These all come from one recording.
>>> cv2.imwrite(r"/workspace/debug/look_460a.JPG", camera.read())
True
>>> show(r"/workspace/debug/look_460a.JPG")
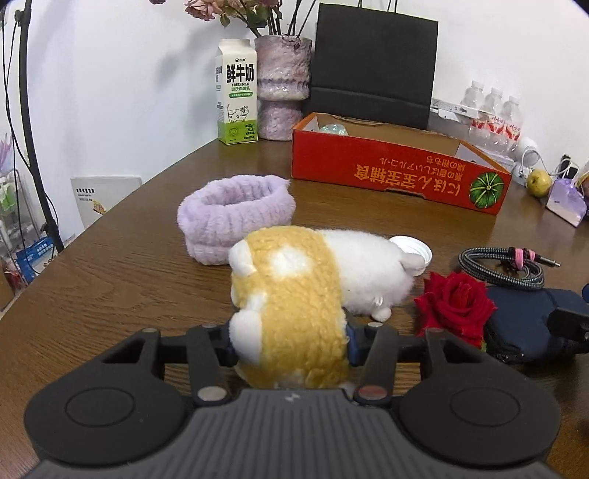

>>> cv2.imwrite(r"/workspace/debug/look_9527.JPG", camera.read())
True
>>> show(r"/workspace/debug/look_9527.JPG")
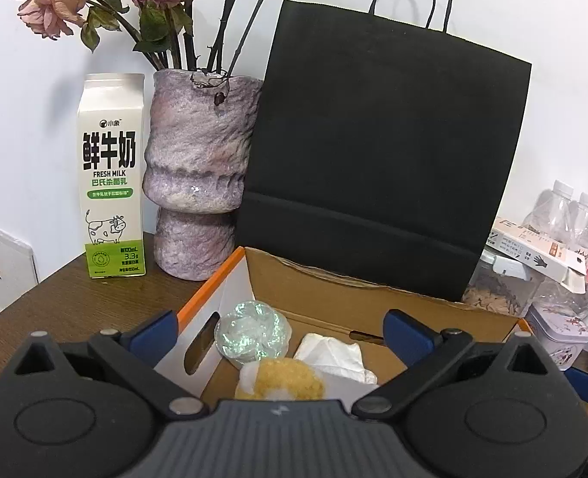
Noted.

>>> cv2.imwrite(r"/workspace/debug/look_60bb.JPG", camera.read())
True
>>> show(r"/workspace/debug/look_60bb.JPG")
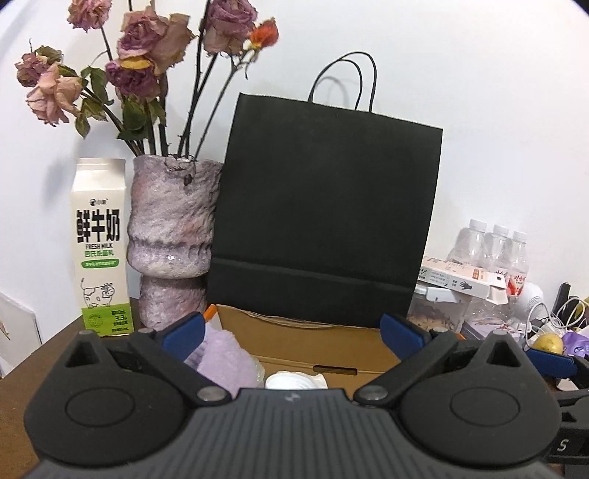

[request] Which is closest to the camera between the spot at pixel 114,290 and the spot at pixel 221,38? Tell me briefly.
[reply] The spot at pixel 221,38 is nearer.
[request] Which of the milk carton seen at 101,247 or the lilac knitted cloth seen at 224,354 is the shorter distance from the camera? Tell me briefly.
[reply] The lilac knitted cloth is nearer the lens.
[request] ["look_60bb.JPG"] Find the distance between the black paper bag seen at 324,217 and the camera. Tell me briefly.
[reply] I'd say 308 mm.
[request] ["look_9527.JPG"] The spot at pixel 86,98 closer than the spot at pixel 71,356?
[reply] No
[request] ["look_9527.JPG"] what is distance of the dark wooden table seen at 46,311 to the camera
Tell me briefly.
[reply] I'd say 259 mm.
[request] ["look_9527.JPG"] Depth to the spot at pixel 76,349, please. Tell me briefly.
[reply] Roughly 79 mm.
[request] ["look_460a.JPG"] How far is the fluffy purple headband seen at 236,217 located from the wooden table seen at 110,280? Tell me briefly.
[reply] That's roughly 123 mm.
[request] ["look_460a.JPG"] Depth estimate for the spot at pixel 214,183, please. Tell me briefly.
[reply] It's roughly 214 mm from the lens.
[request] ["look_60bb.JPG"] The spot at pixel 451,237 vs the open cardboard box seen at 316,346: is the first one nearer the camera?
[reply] No
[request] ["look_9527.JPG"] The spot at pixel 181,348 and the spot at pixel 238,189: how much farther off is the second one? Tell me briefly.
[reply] About 134 mm further away.
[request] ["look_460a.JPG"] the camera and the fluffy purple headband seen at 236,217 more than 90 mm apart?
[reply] Yes
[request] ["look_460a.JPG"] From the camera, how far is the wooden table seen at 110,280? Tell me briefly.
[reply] Around 192 mm.
